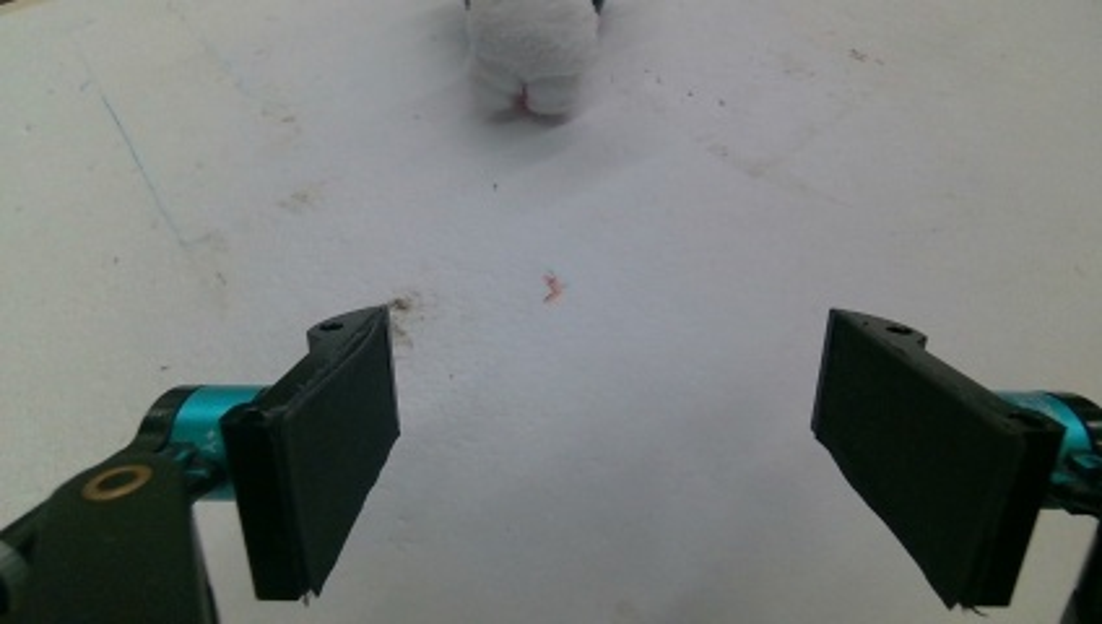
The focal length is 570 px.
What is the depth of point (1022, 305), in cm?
17.2
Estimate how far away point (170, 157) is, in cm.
23.5
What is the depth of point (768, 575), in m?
0.131
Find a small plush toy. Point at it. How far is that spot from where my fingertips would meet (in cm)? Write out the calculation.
Where the fingertips would meet: at (599, 349), depth ≈ 11.4 cm
Small plush toy: at (534, 35), depth ≈ 19.8 cm
Forward = object depth − fingertip depth = 19.8 − 11.4 = 8.4 cm
Right of the fingertips ≈ -1.6 cm
Down from the fingertips ≈ -10.5 cm
Straight-line distance = √(forward² + right² + down²) = √(8.4² + (-1.6)² + (-10.5)²) = 13.5 cm
